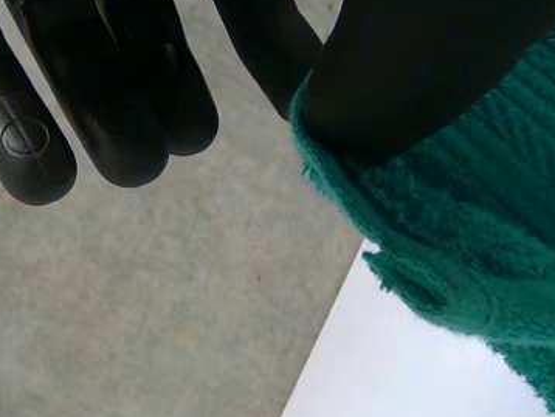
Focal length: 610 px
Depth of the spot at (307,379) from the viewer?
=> About 29.2 inches.
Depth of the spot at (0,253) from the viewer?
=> About 26.3 inches.
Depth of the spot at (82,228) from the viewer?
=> About 27.3 inches.
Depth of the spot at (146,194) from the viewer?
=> About 28.1 inches.
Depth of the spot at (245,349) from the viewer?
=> About 29.5 inches.
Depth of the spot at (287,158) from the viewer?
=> About 30.1 inches.
